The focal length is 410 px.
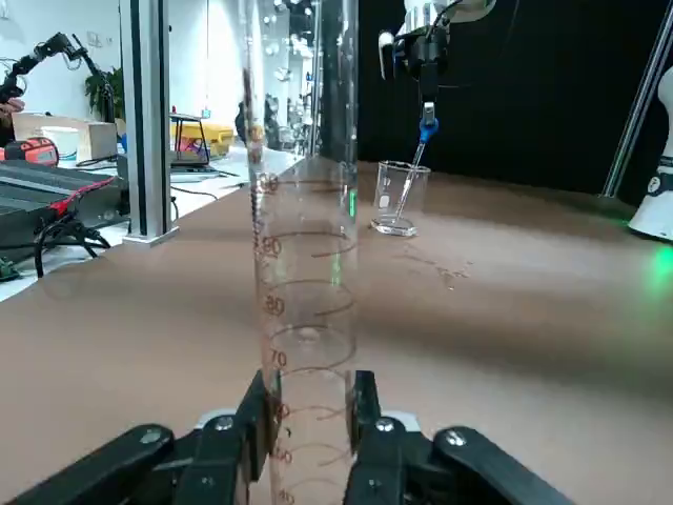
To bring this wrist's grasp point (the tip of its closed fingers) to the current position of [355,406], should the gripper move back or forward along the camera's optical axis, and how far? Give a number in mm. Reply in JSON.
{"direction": "back", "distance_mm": 32}

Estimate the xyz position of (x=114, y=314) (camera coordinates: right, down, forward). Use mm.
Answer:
(-208, 52, 376)

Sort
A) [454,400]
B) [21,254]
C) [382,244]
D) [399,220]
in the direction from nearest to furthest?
[454,400] → [21,254] → [382,244] → [399,220]

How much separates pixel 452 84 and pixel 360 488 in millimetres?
1644

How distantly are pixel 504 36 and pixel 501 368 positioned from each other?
1452mm

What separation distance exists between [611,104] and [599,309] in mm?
1303

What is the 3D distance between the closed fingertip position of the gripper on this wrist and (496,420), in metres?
0.21

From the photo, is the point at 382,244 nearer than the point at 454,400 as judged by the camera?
No

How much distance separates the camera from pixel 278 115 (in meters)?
0.10

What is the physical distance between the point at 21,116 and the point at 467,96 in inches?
55.74

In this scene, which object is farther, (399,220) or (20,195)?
(399,220)

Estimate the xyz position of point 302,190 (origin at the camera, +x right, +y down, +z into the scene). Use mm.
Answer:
(-9, -18, 107)

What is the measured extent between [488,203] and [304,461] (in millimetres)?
1102

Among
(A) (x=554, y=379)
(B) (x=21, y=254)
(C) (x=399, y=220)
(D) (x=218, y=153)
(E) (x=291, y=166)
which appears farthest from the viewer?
(D) (x=218, y=153)

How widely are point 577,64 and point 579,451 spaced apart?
1566 millimetres

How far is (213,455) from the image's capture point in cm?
9.3

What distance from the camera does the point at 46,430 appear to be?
246mm

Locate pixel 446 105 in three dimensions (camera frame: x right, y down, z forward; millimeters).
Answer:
(408, -577, 1537)

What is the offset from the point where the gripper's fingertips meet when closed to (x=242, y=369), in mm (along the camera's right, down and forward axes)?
(-68, 38, 168)

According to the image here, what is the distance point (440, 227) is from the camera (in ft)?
2.67

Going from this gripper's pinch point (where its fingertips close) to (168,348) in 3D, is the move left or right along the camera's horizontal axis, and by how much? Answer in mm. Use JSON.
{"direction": "left", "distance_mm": 133}

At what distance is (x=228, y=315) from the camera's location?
1.313 feet

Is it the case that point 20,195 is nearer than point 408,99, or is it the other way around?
point 20,195

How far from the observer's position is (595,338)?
0.44m

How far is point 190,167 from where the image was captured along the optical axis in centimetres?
99.5

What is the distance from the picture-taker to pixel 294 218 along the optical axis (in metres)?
0.11

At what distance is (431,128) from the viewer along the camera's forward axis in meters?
0.74
